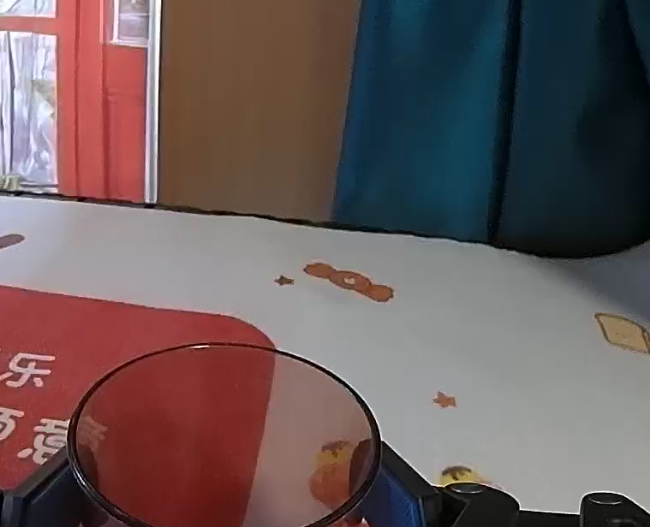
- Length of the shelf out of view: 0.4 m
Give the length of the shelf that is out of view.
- 0.4 m
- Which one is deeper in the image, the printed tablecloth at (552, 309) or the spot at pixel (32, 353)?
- The printed tablecloth at (552, 309).
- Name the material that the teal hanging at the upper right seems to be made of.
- Fabric
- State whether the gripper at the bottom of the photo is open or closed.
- The gripper appears to be open, with its two sides apart around the clear, round-rimmed object.
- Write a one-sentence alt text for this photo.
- A transparent round-rimmed object sits at a gripper above a white printed surface with a red panel, with a teal curtain and a red-framed door or window behind.
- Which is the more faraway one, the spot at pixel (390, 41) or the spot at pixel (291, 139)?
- Looks like the spot at pixel (291, 139).
